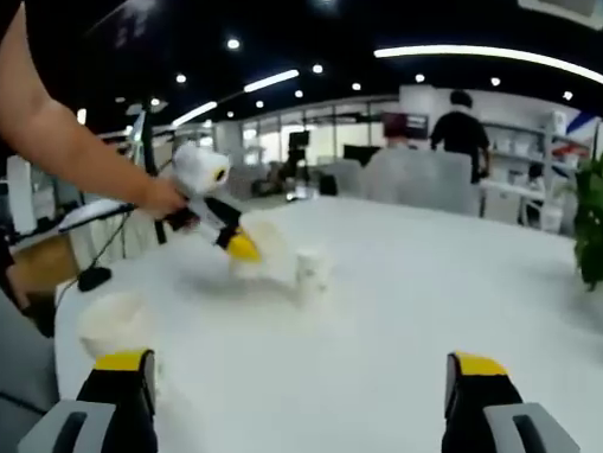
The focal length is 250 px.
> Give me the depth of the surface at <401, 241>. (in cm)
Around 61.9 cm.
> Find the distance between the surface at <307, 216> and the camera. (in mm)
903 mm from the camera.
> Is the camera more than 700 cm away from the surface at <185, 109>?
no
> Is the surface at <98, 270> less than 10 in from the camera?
no
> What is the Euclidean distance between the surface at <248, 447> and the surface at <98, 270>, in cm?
Straight line: 54.1 cm.
